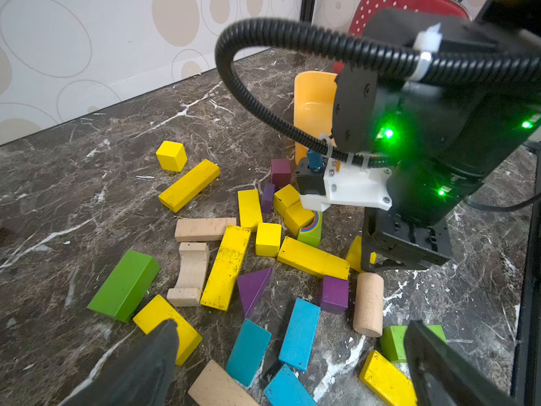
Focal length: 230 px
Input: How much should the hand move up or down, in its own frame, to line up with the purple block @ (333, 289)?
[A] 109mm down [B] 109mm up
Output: A
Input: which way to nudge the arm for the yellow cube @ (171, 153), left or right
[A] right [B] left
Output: B
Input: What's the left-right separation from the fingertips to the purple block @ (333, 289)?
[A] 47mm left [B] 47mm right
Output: B
